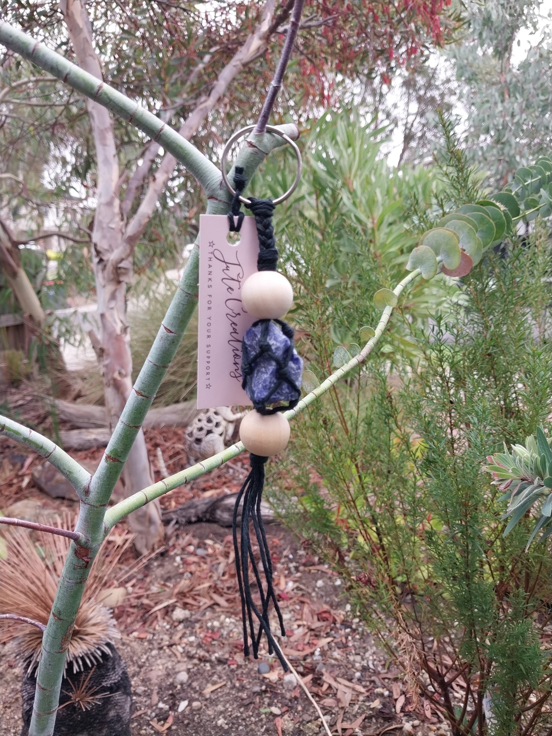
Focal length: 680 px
**Let me know the length of the pink paper tag. Report lengths in centimetres.**
Around 7.8cm long.

**Let me know the length of the keychain. Report lengths in centimetres.**
Around 20.6cm long.

**I'm wondering whether the silver key ring is less wide than 2cm. Return a boolean.**
False

**How wide is the pink paper tag, for grasping purposes? Report lengths in centimetres.**
Roughly 2.2cm.

**Before I pick it up, is the blue stone wrapped in cord wider than 4cm? Return a boolean.**
False

